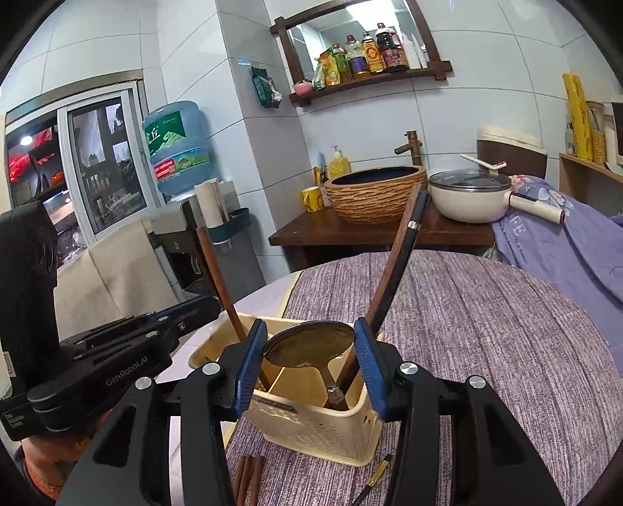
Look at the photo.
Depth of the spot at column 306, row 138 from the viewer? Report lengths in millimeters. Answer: 1099 mm
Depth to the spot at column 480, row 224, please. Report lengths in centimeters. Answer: 57.4 cm
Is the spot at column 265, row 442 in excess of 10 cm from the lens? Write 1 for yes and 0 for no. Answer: 1
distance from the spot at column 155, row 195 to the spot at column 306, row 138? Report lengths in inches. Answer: 31.8 in
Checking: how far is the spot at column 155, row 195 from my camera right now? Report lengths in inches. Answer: 37.4 in
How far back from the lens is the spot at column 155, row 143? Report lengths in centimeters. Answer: 69.4 cm
